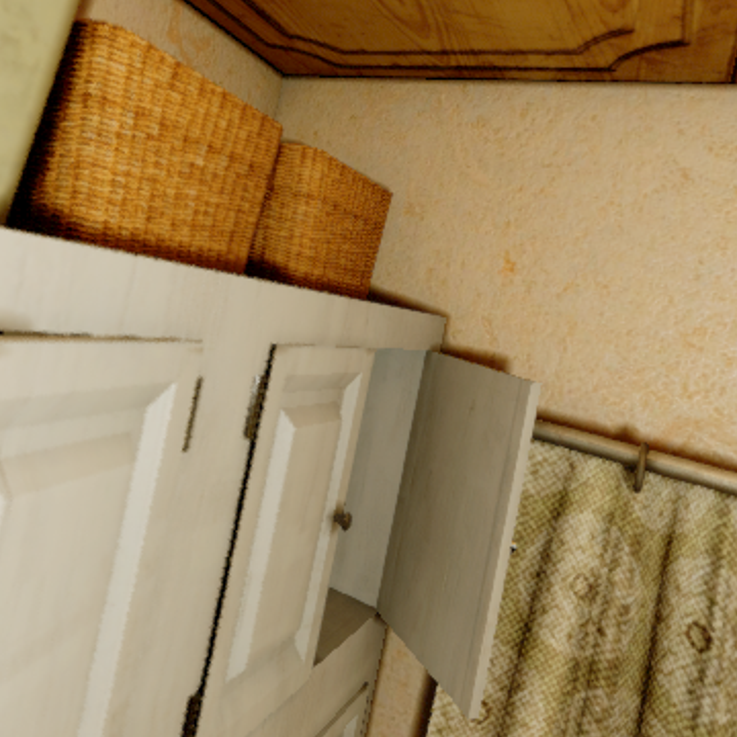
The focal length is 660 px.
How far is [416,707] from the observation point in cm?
127

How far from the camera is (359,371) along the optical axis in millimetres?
864

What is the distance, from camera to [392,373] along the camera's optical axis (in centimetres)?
117

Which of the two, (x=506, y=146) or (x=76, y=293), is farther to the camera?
(x=506, y=146)

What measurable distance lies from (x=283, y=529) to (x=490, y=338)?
1.92 feet

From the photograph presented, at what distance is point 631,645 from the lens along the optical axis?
3.51 feet

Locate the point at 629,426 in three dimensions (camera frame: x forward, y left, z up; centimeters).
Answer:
(113, -41, -8)

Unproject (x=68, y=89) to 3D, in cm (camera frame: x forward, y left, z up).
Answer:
(52, 27, 25)

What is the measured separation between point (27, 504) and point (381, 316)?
0.59 meters

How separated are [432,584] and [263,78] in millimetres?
999

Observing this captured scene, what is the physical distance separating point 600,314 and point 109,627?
0.89 m

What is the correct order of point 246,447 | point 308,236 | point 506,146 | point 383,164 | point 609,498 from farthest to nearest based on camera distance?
1. point 383,164
2. point 506,146
3. point 609,498
4. point 308,236
5. point 246,447

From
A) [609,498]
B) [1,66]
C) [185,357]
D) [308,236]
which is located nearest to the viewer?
[1,66]

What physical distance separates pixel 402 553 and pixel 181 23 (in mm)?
972

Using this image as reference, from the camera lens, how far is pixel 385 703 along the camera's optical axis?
1.30m

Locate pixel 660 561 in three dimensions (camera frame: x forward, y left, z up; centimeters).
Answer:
(105, -41, -26)

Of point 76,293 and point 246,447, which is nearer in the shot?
point 76,293

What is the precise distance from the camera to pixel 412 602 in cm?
110

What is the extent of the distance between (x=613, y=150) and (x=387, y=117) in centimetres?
42

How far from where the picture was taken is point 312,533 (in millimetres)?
837

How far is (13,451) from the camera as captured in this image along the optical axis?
386mm

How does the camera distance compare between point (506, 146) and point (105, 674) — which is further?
point (506, 146)

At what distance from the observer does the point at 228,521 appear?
667mm
